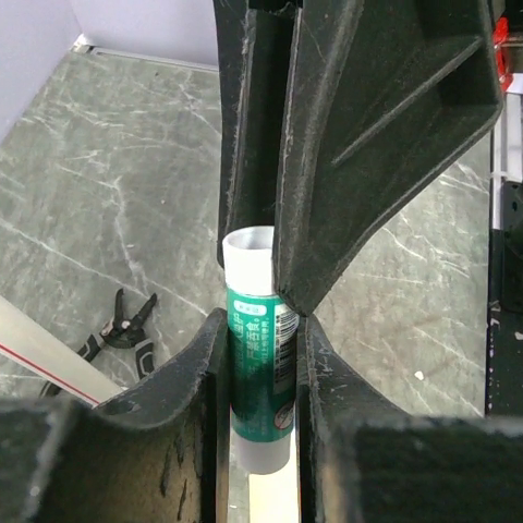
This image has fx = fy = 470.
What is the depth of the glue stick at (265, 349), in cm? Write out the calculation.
Actual size ≈ 1.5 cm
Edges: (230, 351), (294, 348)
Size in the image = sqrt((294 - 230)^2 + (351 - 348)^2) = 64 px
Depth = focal length * actual size / size in the image = 470 * 1.5 / 64 = 11.0 cm
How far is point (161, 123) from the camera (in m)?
0.710
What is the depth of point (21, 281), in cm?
57.5
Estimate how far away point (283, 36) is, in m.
0.117
